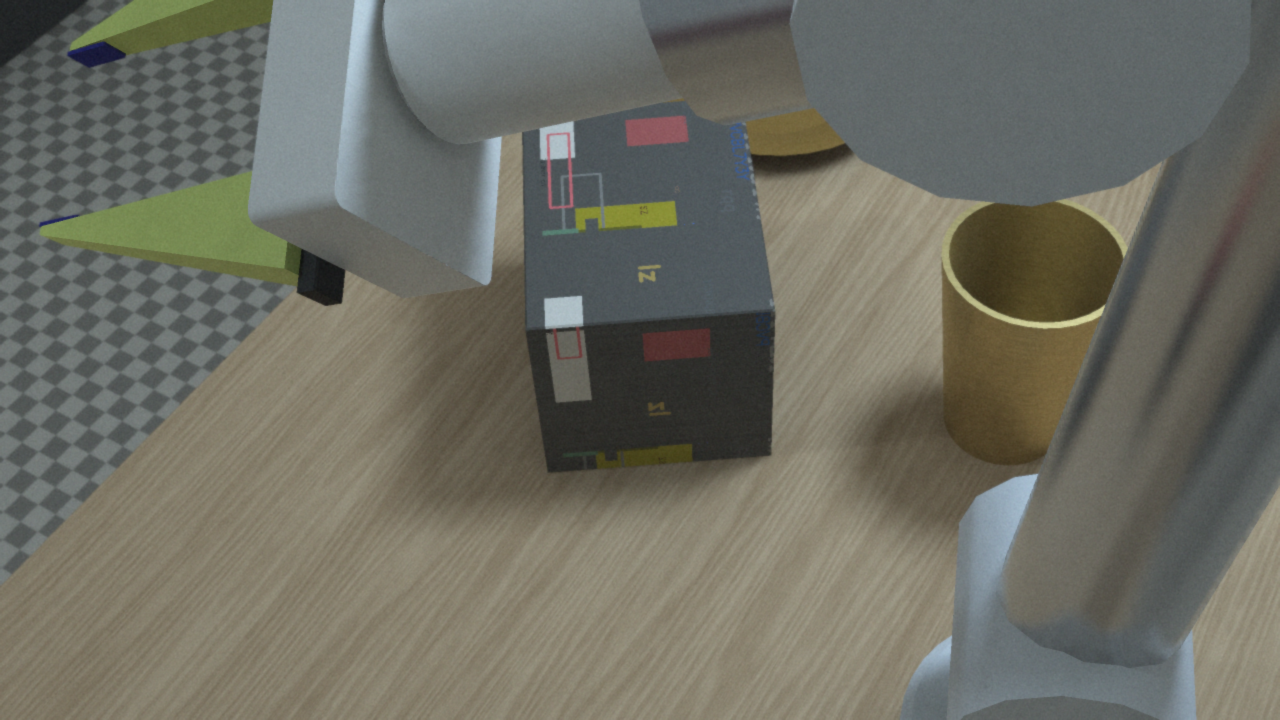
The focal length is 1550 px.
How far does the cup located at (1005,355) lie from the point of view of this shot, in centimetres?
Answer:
63.2
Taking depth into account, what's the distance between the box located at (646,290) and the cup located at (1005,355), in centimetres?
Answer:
14.9
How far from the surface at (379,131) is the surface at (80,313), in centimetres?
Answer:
156.2
